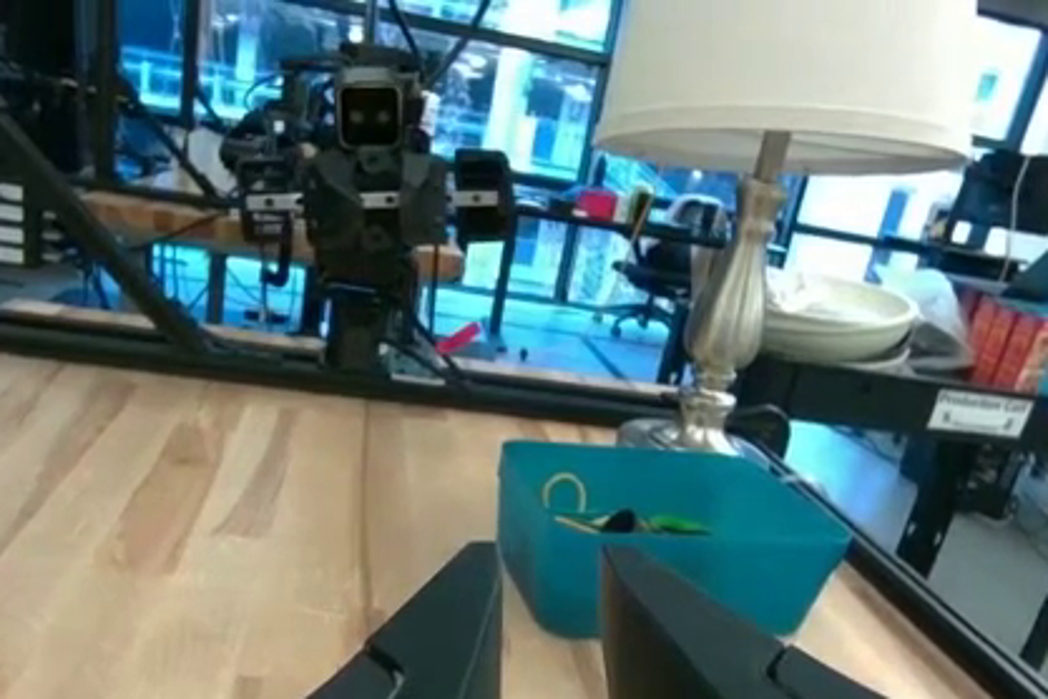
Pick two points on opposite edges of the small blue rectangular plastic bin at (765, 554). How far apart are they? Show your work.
True span ≈ 19.5 cm
Opposite edges: (497, 537), (844, 553)
Span in pixels = √((844 - 497)² + (553 - 537)²) = 347 px
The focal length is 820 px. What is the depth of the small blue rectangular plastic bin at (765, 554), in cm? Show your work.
Distance = focal length · true span / span in pixels = 820 · 19.5 / 347 = 46.1 cm
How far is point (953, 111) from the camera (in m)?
0.498
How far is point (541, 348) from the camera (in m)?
4.320
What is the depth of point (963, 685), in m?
0.459
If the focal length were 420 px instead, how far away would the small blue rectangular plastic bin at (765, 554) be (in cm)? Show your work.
Distance = focal length · true span / span in pixels = 420 · 19.5 / 347 = 23.6 cm
